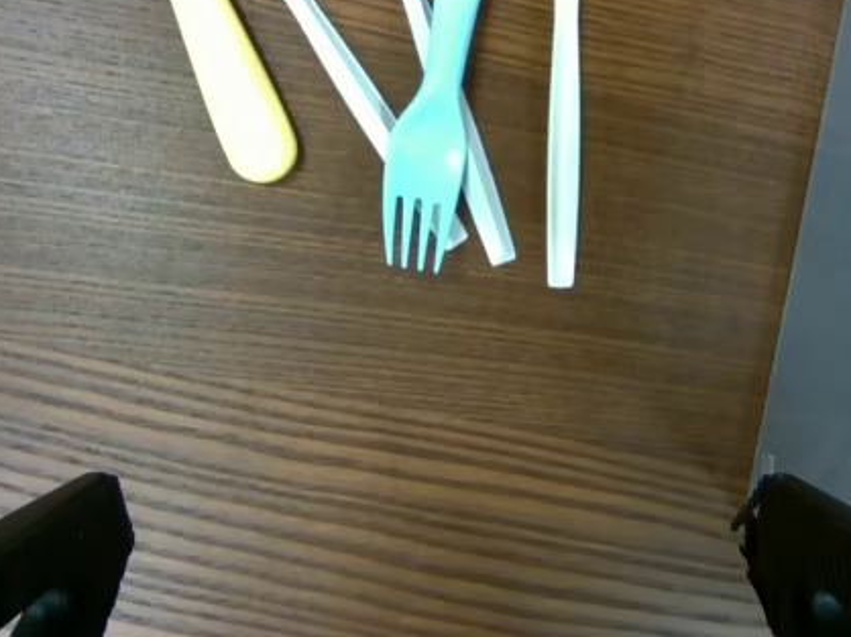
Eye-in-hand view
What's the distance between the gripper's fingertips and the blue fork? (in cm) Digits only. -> 13.6
